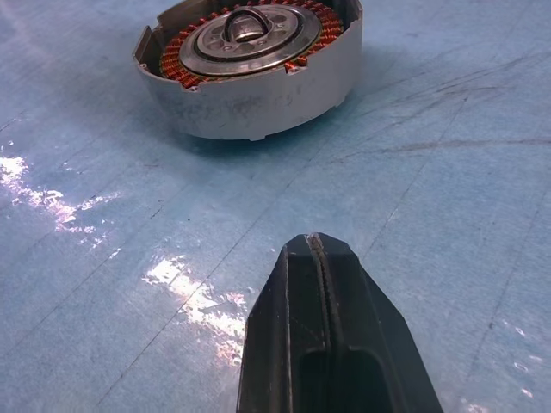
* **the motor can at (251, 64) vs the point at (355, 94) farther:** the point at (355, 94)
* **the point at (465, 304) range from camera:** 0.09 m
* **sensor-to-point at (266, 327) distance:** 0.07 m
* **the point at (185, 393) z-depth:** 0.09 m
* **measured depth of the point at (454, 47):** 0.16 m
* **point-to-point distance the motor can at (251, 64)–the point at (355, 94):** 0.05 m
* **the point at (264, 114) z distance from camera:** 0.12 m
